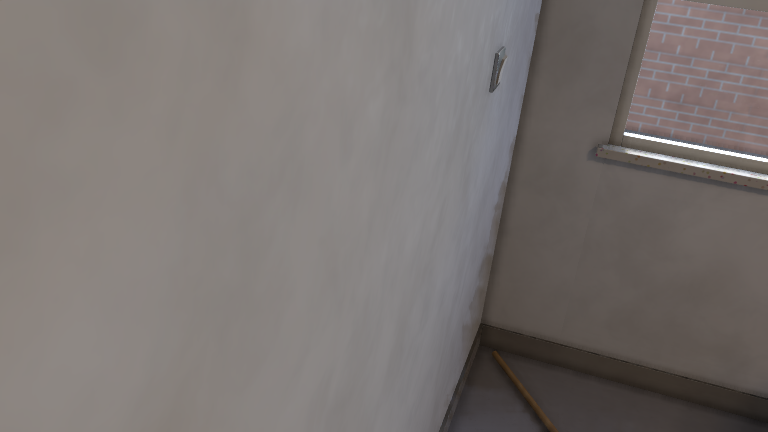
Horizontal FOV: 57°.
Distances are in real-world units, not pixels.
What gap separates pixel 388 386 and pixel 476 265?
941 mm

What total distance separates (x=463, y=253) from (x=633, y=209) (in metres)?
0.868

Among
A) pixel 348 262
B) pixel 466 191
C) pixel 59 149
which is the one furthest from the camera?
pixel 466 191

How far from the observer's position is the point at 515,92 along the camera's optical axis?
6.663 ft

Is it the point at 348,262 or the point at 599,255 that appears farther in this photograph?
the point at 599,255

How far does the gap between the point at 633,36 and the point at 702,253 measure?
739 millimetres

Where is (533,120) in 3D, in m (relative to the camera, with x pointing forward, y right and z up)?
(2.312, 0.486, 0.311)

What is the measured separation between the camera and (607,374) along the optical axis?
2.559 m

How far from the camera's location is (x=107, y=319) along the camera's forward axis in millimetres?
374

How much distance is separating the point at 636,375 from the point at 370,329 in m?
1.860

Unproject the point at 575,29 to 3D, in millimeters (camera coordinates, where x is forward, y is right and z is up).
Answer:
(2168, 584, 569)

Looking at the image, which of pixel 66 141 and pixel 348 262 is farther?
pixel 348 262

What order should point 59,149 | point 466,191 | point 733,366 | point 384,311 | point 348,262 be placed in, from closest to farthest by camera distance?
1. point 59,149
2. point 348,262
3. point 384,311
4. point 466,191
5. point 733,366

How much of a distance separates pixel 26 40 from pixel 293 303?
397 millimetres

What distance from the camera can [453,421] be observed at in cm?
227.8

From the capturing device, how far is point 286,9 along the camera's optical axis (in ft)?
1.623

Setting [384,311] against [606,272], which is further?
[606,272]

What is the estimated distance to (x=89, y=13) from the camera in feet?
1.016

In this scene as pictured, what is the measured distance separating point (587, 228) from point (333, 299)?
1791 millimetres

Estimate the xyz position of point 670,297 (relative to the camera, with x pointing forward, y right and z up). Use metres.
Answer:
(2.390, 0.963, -0.274)

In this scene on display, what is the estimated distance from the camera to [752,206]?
219.9 cm

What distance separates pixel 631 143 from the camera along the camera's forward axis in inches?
89.05

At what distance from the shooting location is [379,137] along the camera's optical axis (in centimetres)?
79.1
